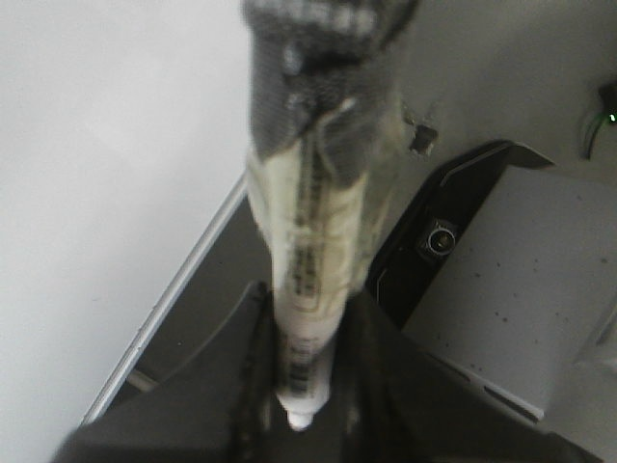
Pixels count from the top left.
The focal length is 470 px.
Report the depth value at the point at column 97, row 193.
~12.3 inches

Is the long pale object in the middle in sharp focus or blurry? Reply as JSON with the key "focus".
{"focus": "blurry"}

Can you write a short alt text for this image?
Close-up of an out-of-focus pale, dark-banded object in front of a white surface and grey and black equipment.

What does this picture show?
A blurry, long pale object with dark markings and a white tip is close to the camera, with a broad white surface on the left and grey and black equipment on the right.

